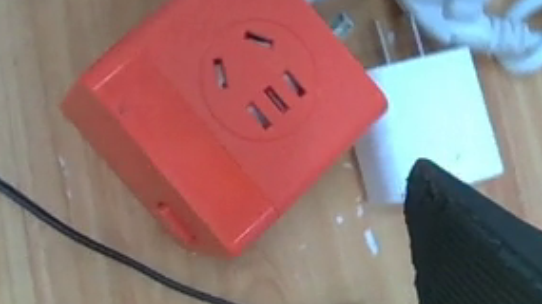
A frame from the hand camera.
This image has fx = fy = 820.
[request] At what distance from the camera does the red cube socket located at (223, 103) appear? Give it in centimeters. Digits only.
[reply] 20.3
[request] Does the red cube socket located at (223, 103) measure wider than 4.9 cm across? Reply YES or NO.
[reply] YES.
